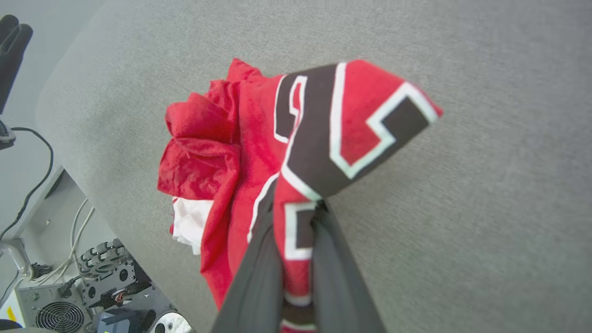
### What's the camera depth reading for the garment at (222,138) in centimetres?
roughly 17.0 cm

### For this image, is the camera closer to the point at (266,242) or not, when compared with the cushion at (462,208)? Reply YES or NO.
YES

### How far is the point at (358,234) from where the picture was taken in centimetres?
roughly 17.6 cm

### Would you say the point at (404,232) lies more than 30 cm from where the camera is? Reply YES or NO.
NO

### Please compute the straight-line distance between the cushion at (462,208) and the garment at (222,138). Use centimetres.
roughly 18.3 cm

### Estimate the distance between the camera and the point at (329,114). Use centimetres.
roughly 6.1 cm

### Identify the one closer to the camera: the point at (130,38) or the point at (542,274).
the point at (542,274)

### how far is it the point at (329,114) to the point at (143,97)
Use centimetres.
roughly 32.9 cm

